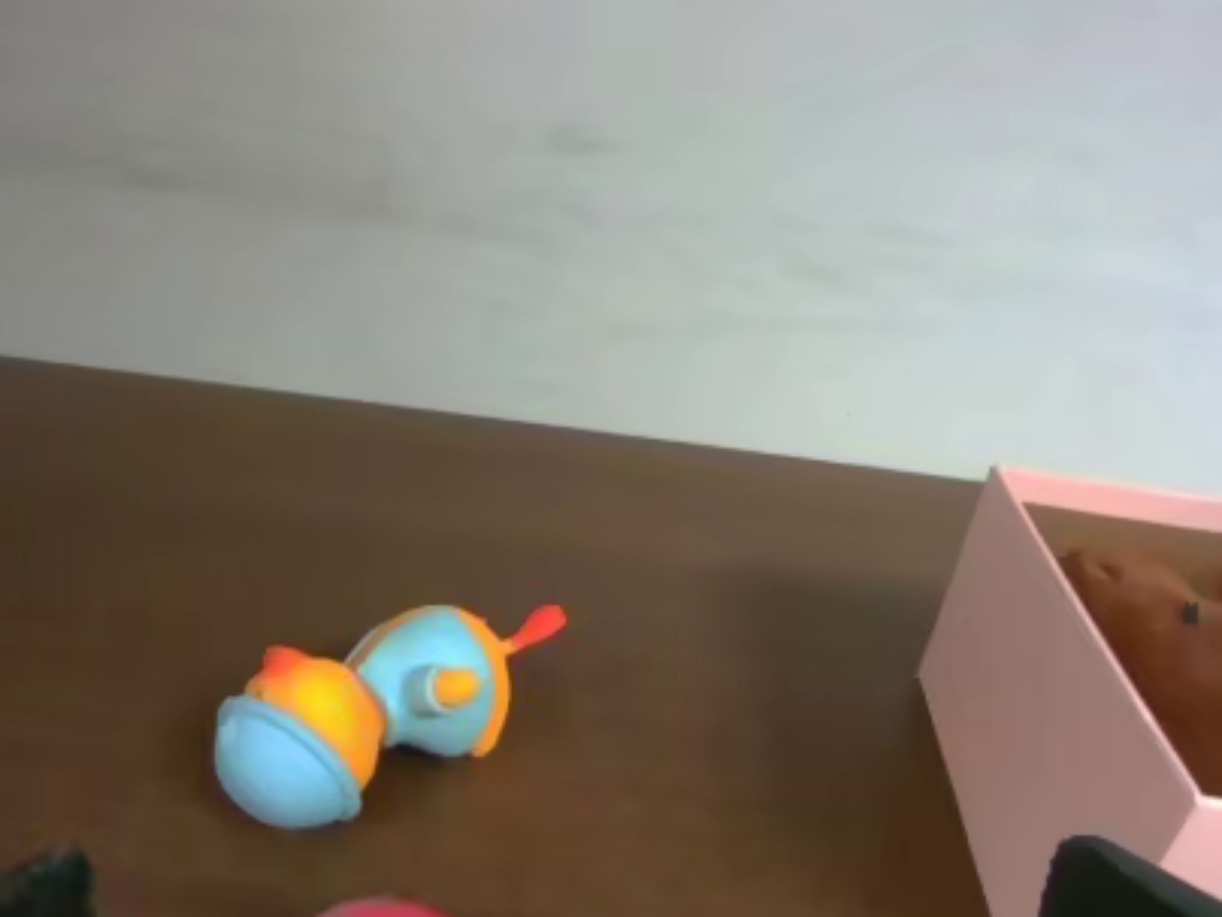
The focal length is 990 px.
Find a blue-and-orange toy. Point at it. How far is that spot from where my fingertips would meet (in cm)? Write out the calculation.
Where the fingertips would meet: at (572, 895), depth ≈ 9.5 cm
Blue-and-orange toy: at (415, 694), depth ≈ 33.0 cm
Forward = object depth - fingertip depth = 33.0 - 9.5 = 23.5 cm
Right of the fingertips ≈ -5.5 cm
Down from the fingertips ≈ 1.6 cm
Total distance = √(forward² + right² + down²) = √(23.5² + (-5.5)² + 1.6²) = 24.2 cm
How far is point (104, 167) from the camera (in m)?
0.575
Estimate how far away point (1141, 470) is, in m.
0.622
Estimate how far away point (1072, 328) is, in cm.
58.3
